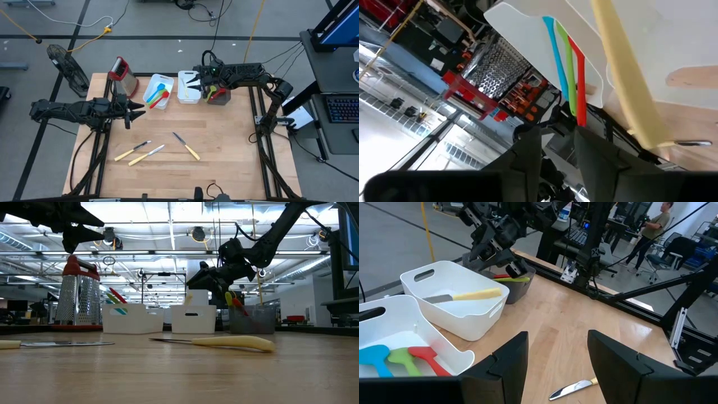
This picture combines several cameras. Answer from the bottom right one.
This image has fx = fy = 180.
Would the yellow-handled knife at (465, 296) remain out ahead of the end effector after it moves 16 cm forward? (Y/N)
Y
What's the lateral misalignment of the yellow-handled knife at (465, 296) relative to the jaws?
left: 0.204 m
